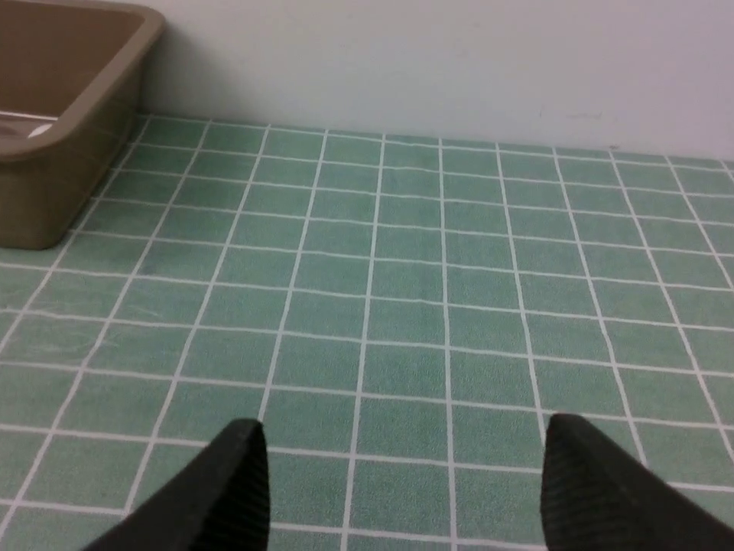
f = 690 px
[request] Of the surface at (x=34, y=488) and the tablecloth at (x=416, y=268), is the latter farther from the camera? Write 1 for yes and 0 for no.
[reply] 1
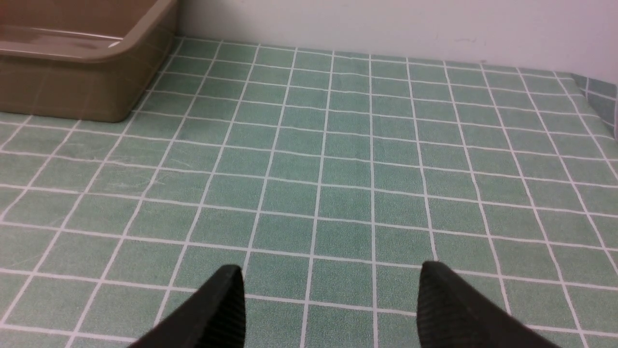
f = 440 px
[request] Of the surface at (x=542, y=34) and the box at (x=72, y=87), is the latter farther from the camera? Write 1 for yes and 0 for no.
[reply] 0
